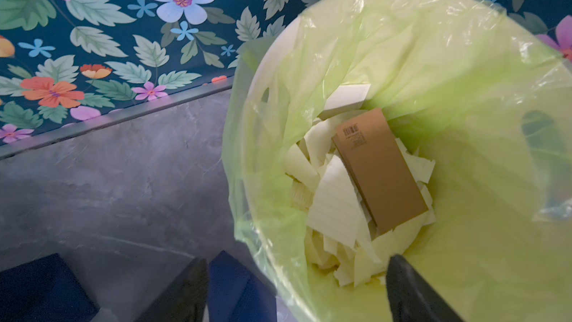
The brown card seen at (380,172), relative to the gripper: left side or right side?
right
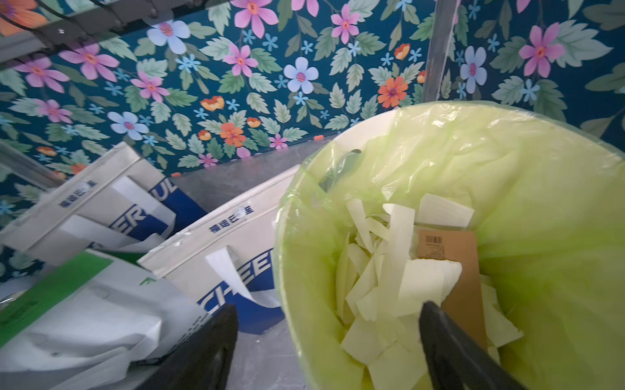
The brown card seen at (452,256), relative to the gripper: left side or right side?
right
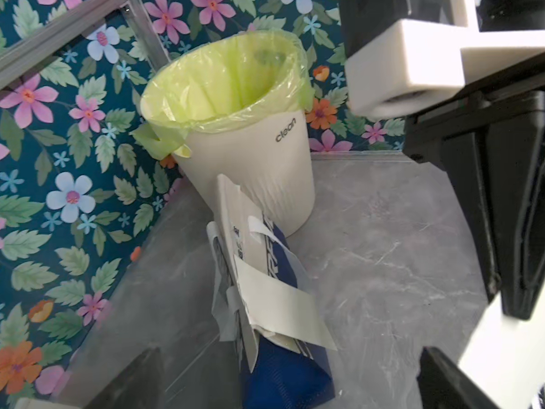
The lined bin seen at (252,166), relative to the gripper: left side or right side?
left
